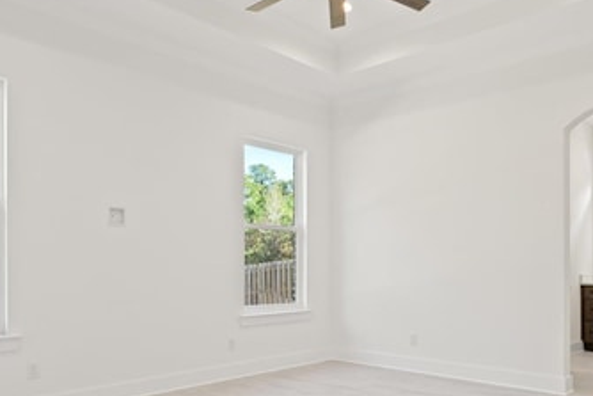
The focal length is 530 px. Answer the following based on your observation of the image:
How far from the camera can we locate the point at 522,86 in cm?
498

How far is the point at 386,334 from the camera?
5785 mm

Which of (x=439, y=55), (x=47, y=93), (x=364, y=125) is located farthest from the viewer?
(x=364, y=125)

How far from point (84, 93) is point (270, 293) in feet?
8.78

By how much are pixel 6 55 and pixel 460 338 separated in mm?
4524

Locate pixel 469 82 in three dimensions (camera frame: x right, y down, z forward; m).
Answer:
(1.73, -1.12, 5.37)

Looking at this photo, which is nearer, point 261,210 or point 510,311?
point 510,311

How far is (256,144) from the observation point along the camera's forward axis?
5918mm

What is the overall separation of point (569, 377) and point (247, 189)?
362 centimetres

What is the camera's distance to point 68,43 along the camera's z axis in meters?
4.54

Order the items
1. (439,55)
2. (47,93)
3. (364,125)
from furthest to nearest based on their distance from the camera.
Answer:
1. (364,125)
2. (439,55)
3. (47,93)

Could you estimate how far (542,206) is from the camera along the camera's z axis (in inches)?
185

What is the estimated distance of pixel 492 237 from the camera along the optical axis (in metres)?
5.02

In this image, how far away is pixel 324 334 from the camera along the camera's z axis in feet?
20.5

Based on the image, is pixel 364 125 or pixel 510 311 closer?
pixel 510 311

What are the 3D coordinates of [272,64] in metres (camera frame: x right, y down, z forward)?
(-0.21, -1.29, 5.56)

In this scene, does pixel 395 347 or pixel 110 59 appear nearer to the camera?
pixel 110 59

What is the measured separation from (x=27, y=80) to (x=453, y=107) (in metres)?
3.78

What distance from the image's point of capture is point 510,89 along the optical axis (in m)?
5.07

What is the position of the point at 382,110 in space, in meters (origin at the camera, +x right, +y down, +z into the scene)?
(0.99, -0.95, 6.13)

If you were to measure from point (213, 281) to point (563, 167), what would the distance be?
134 inches

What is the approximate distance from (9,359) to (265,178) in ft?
9.93

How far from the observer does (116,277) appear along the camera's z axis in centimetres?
457
